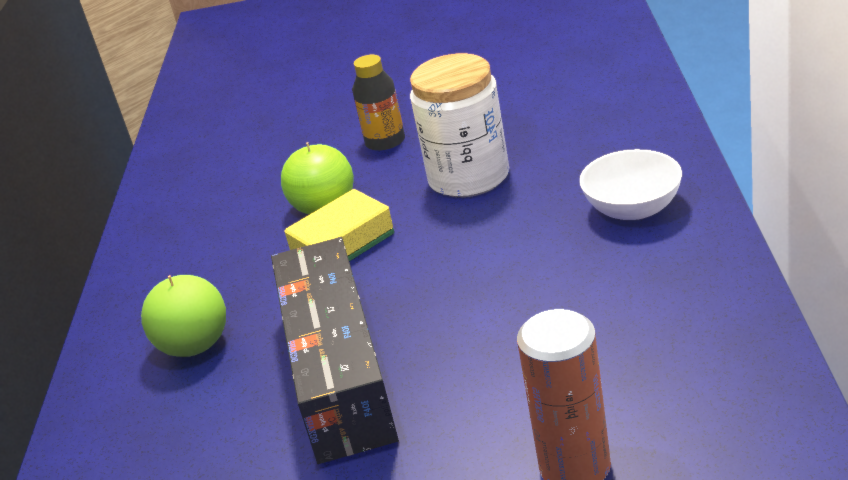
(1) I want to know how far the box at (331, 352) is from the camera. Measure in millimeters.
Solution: It's 910 mm away.
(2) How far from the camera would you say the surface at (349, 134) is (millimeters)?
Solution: I'd estimate 1342 mm.
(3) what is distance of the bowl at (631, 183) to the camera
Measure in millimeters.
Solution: Depth: 1138 mm.
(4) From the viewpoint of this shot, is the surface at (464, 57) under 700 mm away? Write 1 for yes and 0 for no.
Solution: 0
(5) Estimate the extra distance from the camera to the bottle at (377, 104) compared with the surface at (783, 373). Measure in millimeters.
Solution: The gap is 369 mm.
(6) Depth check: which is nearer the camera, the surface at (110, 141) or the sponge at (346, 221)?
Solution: The sponge at (346, 221) is closest.
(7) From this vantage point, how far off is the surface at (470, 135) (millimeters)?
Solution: Somewhere near 1139 mm.
